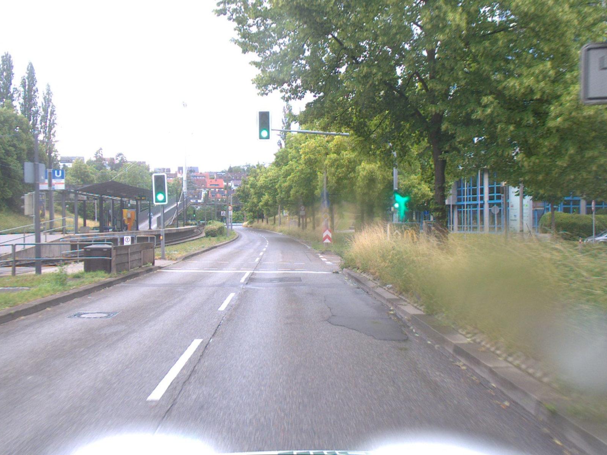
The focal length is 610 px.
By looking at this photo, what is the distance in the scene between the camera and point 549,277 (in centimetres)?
717

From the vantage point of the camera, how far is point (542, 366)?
19.7 feet

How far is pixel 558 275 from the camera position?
7236 mm

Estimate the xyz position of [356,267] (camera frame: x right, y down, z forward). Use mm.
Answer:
(1754, 1268, 20360)

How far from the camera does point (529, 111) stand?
11.9 metres

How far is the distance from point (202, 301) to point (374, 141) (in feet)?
21.7

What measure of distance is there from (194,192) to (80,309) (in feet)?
167

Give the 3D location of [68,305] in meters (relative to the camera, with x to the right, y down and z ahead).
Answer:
(-4.76, 1.50, 12.33)

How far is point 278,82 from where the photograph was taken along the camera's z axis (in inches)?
564

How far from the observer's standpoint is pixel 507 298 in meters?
7.87

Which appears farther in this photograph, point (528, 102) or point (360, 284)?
point (360, 284)

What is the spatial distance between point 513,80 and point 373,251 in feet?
24.8

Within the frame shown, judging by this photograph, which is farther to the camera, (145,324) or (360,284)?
(360,284)

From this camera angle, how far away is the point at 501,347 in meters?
7.08

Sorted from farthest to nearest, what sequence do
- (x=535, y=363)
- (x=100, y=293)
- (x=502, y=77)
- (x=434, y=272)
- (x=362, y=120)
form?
(x=362, y=120), (x=100, y=293), (x=502, y=77), (x=434, y=272), (x=535, y=363)

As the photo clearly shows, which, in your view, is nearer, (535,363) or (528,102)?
(535,363)

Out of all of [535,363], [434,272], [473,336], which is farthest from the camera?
[434,272]

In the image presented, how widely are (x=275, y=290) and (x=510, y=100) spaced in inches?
283

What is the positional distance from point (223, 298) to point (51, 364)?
6.81 metres

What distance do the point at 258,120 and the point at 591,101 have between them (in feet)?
74.6

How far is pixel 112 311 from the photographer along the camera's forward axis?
11699 mm

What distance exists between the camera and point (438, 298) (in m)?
9.65

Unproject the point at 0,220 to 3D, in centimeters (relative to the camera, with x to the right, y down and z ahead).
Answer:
(-3759, -88, 7534)
